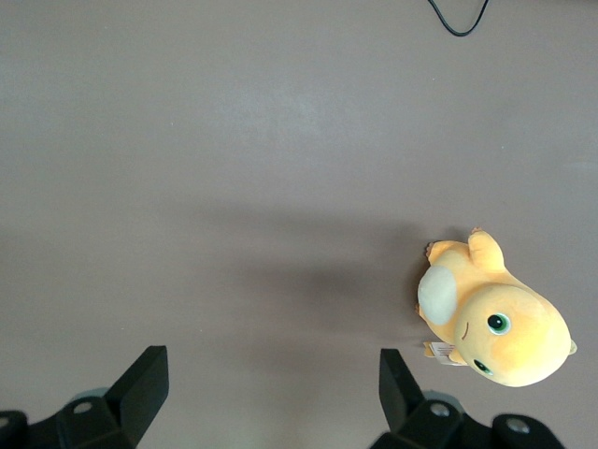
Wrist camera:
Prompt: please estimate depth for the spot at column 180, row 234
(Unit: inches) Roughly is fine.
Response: 23 inches

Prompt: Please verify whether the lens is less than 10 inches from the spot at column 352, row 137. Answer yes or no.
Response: No

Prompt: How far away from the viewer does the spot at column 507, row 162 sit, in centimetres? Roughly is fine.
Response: 57 centimetres

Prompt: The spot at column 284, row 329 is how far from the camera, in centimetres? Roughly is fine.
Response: 62 centimetres

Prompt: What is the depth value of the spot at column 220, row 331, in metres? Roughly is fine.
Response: 0.62 metres

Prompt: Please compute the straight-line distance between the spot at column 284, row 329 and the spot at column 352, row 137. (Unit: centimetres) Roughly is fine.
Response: 33 centimetres

